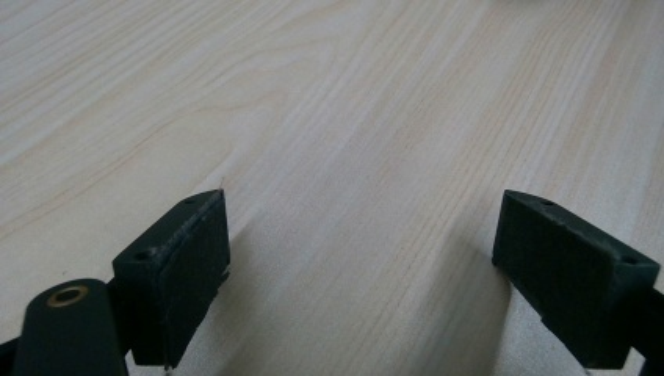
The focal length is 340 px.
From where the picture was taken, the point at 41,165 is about 12 cm away.
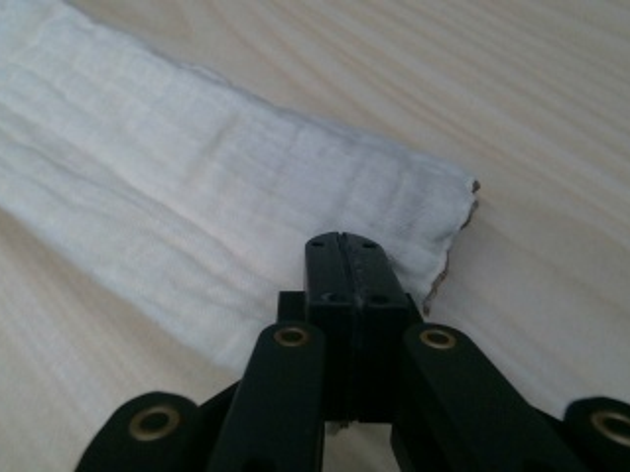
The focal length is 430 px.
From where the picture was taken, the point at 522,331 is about 11 cm away.
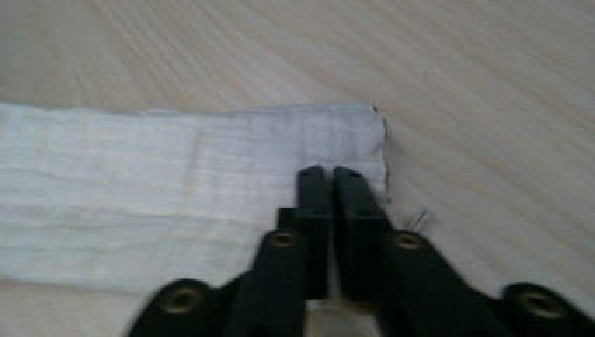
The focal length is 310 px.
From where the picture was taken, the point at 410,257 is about 6 cm away.
